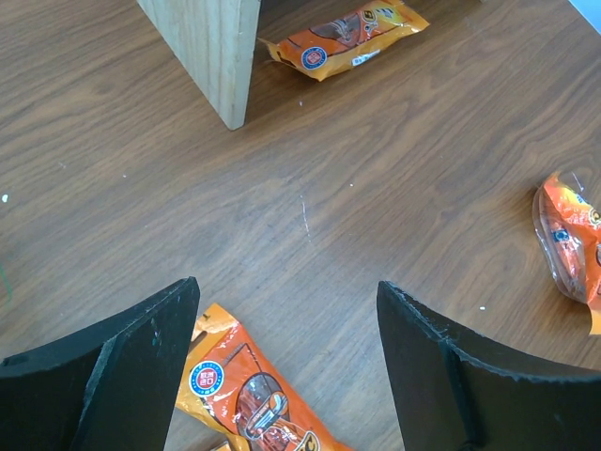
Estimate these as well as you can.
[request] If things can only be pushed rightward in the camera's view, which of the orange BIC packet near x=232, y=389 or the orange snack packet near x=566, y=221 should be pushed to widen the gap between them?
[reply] the orange snack packet
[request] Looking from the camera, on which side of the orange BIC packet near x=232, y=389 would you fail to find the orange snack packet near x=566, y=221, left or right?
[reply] left
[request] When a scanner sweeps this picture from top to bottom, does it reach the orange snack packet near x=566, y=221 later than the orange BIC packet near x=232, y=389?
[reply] no
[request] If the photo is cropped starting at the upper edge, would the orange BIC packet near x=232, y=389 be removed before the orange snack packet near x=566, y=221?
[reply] no
